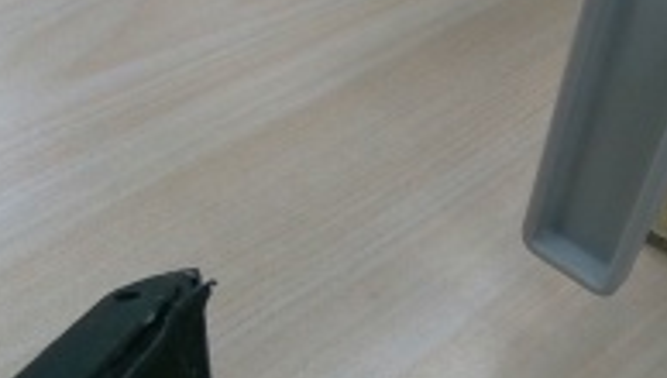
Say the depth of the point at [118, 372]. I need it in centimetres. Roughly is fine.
7 cm
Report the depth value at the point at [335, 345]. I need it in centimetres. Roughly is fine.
16 cm
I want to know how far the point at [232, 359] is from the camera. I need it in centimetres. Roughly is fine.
16 cm
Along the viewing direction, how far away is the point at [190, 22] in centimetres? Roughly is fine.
24 cm
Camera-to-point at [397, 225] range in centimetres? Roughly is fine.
18 cm
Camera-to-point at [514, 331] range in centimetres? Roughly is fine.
16 cm
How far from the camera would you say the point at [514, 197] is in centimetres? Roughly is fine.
18 cm
